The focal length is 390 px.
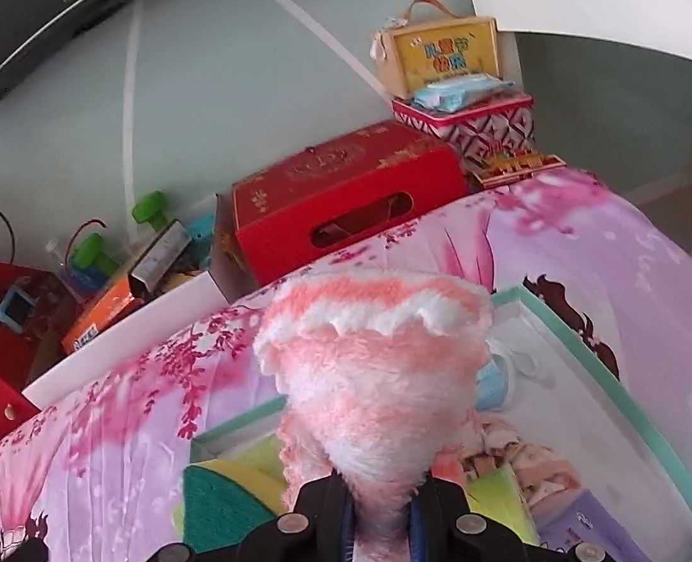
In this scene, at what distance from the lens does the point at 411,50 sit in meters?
0.573

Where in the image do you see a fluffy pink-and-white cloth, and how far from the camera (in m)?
(375, 376), 0.088 m

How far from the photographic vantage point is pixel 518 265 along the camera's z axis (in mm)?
340

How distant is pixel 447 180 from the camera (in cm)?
54.2

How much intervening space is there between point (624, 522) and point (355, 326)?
0.201 metres

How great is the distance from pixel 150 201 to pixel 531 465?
69.5 cm

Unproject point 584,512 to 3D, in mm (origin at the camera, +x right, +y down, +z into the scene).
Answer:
(131, 123, 156)

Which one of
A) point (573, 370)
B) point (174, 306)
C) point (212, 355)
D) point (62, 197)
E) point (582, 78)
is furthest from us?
point (582, 78)

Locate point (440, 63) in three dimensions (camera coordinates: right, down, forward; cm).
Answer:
(15.4, -39.1, 59.8)

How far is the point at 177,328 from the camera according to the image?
479mm

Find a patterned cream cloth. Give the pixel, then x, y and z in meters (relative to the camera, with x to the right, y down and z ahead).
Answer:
(533, 463), at (0.100, 0.095, 0.173)

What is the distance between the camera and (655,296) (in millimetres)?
256

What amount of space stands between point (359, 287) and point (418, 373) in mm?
25

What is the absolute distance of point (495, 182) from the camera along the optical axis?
56.4 centimetres

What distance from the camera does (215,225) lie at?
0.593 metres

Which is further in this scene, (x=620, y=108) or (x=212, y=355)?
(x=620, y=108)

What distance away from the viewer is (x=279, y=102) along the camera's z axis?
0.670 metres

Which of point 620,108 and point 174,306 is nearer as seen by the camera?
point 174,306

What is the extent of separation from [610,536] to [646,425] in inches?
2.73
